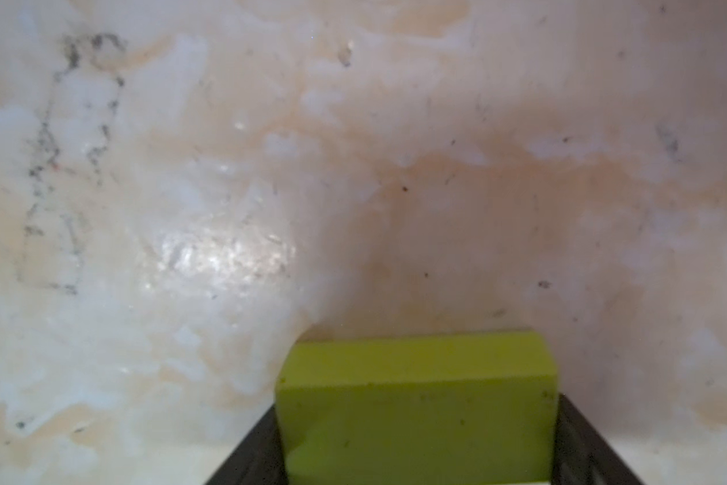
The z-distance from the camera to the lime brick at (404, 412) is 8 centimeters.
